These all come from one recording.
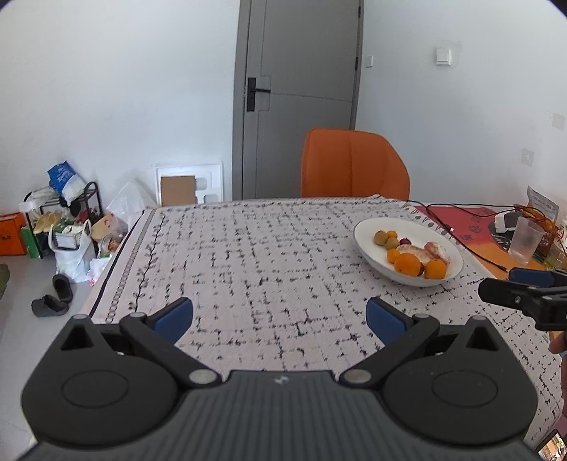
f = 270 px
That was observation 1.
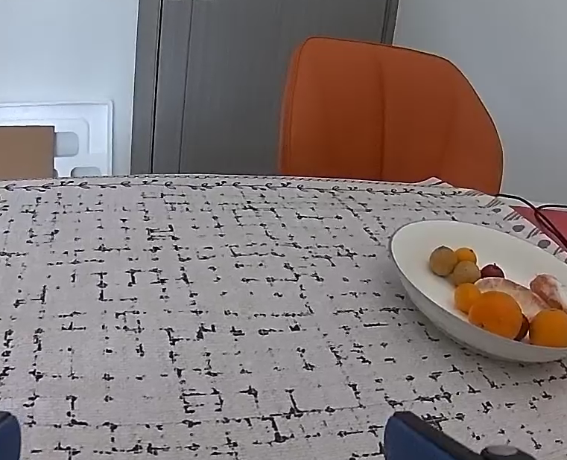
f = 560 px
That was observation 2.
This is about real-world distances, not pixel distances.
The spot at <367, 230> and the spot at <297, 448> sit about 0.31 m from each other.
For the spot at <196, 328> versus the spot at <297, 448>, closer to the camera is the spot at <297, 448>.
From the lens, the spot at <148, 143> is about 1.81 m away.
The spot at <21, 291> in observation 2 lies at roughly 0.38 m from the camera.
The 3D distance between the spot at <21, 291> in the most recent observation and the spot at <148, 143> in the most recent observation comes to 1.49 m.
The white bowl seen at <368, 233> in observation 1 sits 0.47 m from the camera.
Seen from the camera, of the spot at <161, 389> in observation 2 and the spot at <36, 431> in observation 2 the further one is the spot at <161, 389> in observation 2.
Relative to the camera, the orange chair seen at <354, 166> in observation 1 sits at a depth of 0.96 m.
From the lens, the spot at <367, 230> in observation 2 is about 0.57 m away.
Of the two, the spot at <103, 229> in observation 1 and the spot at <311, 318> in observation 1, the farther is the spot at <103, 229> in observation 1.
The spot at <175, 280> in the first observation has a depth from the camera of 0.35 m.
